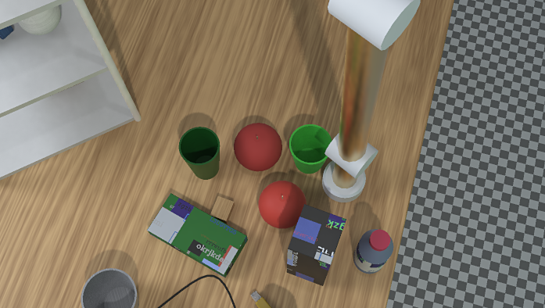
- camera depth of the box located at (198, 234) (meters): 1.098
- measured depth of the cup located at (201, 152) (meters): 1.162
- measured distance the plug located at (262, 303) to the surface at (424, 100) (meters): 0.472
